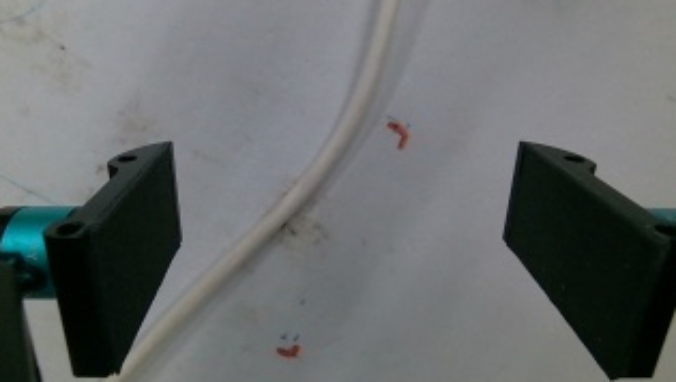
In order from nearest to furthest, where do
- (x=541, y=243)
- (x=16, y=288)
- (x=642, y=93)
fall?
(x=16, y=288)
(x=541, y=243)
(x=642, y=93)

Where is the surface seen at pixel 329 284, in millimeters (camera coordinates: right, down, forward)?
(-4, 37, 188)

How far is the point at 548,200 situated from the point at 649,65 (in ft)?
0.383

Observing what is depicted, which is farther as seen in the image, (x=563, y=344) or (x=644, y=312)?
(x=563, y=344)

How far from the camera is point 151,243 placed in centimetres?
9.2

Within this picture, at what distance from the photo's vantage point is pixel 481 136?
18.1 centimetres

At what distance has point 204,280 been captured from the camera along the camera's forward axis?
0.187 meters

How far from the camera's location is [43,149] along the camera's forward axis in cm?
18.4

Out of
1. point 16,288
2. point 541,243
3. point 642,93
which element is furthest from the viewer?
point 642,93

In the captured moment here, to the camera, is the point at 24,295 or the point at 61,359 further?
the point at 61,359

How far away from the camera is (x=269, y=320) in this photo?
0.623 feet

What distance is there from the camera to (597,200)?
0.275 feet

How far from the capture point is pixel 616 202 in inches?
3.21

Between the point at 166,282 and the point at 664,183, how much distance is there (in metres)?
0.196

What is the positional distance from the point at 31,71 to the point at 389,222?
6.27 inches

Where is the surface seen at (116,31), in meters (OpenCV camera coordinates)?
(-0.090, -0.065, 0.179)

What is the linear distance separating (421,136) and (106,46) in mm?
131

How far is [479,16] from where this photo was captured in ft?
0.579

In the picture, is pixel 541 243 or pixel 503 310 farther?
pixel 503 310

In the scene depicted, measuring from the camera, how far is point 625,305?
0.255 feet

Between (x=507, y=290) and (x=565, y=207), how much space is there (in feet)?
0.337

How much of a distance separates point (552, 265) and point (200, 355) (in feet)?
0.482

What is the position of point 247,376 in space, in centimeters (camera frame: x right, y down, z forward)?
(-3.7, 7.6, 19.3)
